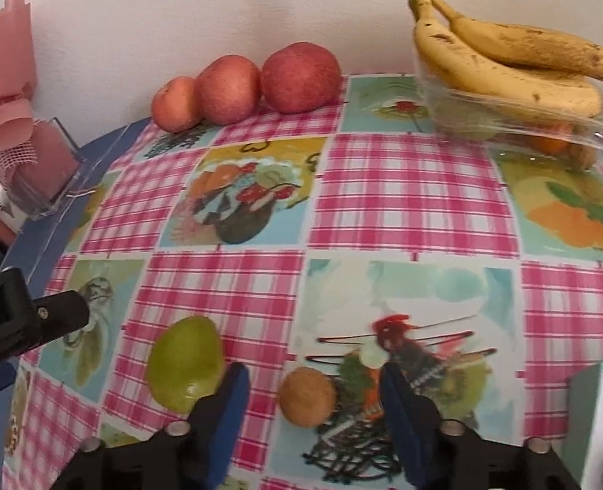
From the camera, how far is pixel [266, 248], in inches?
7.4
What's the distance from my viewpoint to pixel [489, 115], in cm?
16.4
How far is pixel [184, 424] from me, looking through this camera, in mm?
68
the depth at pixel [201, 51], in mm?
330
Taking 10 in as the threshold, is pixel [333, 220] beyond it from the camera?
no
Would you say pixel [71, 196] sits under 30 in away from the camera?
yes
